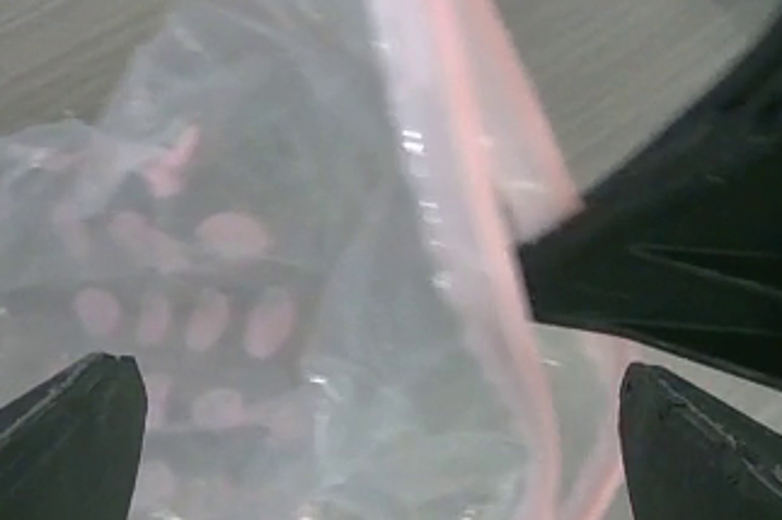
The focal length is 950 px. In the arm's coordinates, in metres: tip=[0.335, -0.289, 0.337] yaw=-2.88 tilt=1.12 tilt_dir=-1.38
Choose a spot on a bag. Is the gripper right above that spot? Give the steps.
Bag: at (286, 218)
Spot straight below the gripper: (284, 461)
Offset right in the image ≈ -0.003 m
Offset up in the image ≈ 0.113 m
Image right, in the arm's axes = (cos(yaw), sin(yaw)) = (cos(-2.88), sin(-2.88)) = (-0.966, -0.259)
Image up, in the arm's axes = (-sin(yaw), cos(yaw)) = (0.259, -0.966)
Move = offset right × image right + offset up × image up = -0.003 × (-0.966, -0.259) + 0.113 × (0.259, -0.966) = (0.032, -0.108) m
Goal = tip + move = (0.335, -0.289) + (0.032, -0.108) = (0.367, -0.397) m
Length of the move = √(0.032² + (-0.108)²) = 0.113 m
Lined up (within 0.02 m)? 0.113 ≥ 0.02, so no
